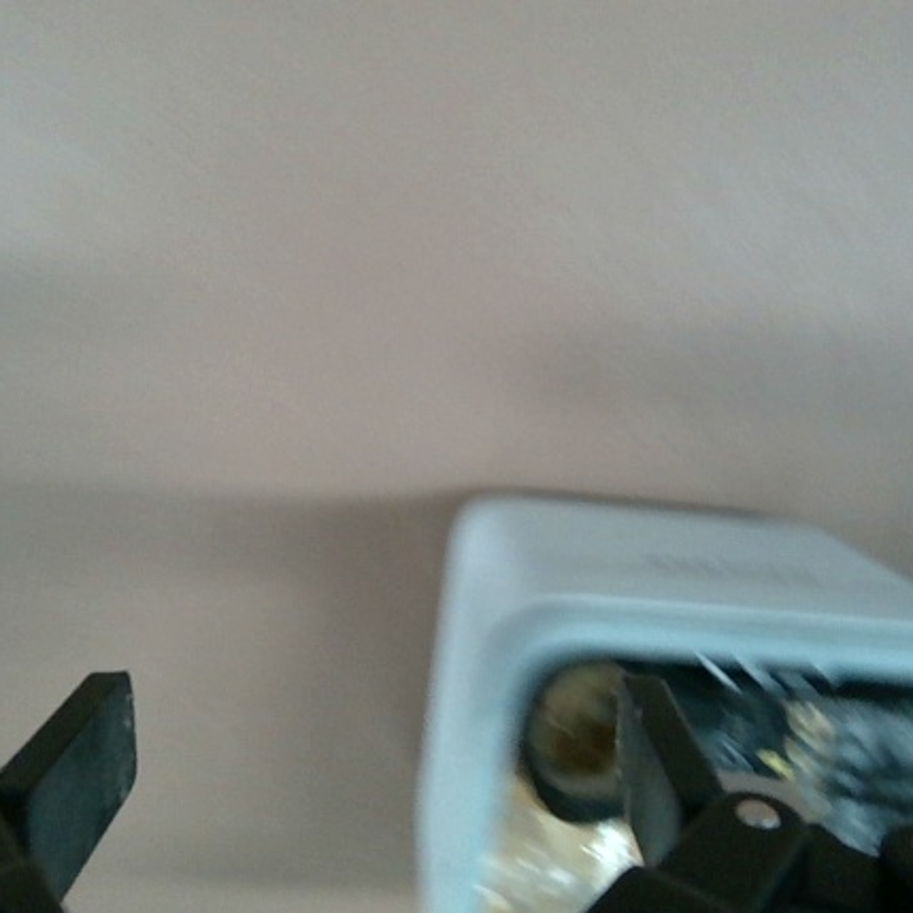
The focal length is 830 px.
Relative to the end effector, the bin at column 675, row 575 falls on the right.
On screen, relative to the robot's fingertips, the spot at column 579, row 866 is lower.
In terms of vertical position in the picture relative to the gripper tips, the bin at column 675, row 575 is further up.
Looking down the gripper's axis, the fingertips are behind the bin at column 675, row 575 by 2.2 in.
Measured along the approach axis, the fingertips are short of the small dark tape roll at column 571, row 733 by 1.1 in.
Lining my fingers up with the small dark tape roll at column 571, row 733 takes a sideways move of 1.7 in right.
